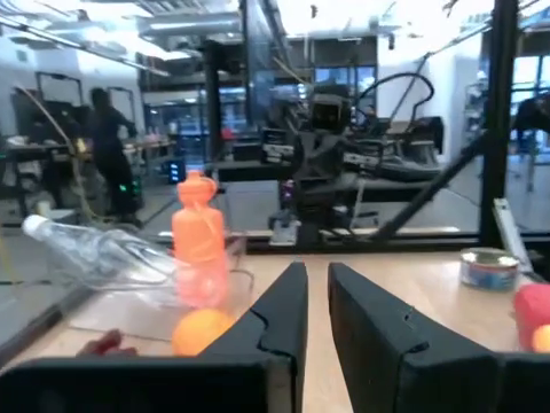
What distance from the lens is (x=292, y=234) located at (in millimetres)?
829

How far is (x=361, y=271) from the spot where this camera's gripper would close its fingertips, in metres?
0.60

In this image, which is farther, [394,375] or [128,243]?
[128,243]

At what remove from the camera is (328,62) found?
16.696 feet

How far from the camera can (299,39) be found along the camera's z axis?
4999 millimetres

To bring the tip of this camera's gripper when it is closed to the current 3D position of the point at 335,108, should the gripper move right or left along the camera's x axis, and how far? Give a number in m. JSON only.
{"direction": "right", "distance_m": 0.077}

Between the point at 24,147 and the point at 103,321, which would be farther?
the point at 24,147

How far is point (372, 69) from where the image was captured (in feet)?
16.87

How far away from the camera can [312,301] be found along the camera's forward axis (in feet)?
1.87

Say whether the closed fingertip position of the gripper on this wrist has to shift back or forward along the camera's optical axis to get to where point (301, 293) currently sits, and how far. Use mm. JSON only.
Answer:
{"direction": "back", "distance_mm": 25}

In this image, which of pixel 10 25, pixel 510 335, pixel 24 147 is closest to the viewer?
pixel 510 335

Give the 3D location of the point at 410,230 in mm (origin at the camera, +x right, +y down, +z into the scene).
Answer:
(320, 55, 868)

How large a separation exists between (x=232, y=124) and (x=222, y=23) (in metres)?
4.46

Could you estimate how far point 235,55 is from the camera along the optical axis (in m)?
1.26

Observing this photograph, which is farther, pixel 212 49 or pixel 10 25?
pixel 10 25

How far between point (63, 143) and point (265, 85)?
398.4 centimetres

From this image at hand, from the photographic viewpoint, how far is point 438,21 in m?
4.93

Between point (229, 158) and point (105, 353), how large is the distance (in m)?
0.98

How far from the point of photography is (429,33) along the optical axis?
195.80 inches

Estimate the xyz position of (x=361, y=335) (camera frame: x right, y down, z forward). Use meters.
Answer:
(0.018, 0.026, 0.075)

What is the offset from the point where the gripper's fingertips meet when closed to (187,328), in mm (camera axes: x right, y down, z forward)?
(-99, 102, 260)

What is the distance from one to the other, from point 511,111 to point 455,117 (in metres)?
4.94

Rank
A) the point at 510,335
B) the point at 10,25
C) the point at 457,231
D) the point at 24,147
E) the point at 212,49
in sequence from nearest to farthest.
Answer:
the point at 510,335 < the point at 457,231 < the point at 212,49 < the point at 24,147 < the point at 10,25

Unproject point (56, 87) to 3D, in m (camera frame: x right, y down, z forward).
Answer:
(-2.924, -1.589, 4.982)

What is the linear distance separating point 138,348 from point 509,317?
19.34 inches

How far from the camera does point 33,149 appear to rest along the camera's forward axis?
4359mm

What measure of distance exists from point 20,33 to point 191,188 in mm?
5945
